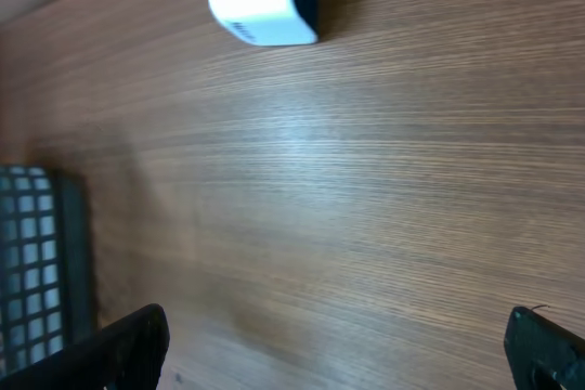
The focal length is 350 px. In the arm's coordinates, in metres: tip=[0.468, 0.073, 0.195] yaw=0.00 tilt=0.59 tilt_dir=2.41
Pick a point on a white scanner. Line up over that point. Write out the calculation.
White scanner: at (264, 20)
Going straight down, the gripper lands at: (455, 227)
Gap right in the image ≈ -0.153 m
Gap up in the image ≈ 0.174 m
Image right, in the arm's axes = (cos(yaw), sin(yaw)) = (cos(0.00), sin(0.00)) = (1.000, 0.000)
Image up, in the arm's axes = (-sin(yaw), cos(yaw)) = (0.000, 1.000)
Move = gap right × image right + gap up × image up = -0.153 × (1.000, 0.000) + 0.174 × (0.000, 1.000) = (-0.153, 0.174) m
New position = tip + move = (0.468, 0.073) + (-0.153, 0.174) = (0.315, 0.247) m
Length of the move = √((-0.153)² + 0.174²) = 0.232 m
Lined up before moving (within 0.02 m)? 0.232 ≥ 0.02, so no
